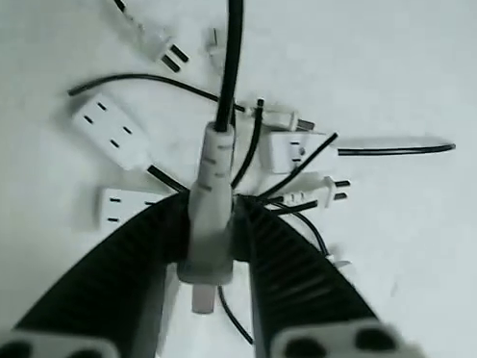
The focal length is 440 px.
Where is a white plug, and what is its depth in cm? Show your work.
Position in the image: (100, 119)
Edges: (84, 105), (148, 165)
Span in the image = sqrt((148 - 84)^2 + (165 - 105)^2) = 88 px
Real span ≈ 5.7 cm
Distance from the camera = focal length * real span / span in the image = 440 * 5.7 / 88 = 28.5 cm
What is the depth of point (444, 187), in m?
0.359
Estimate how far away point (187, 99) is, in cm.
31.5
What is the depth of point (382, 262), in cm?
32.9
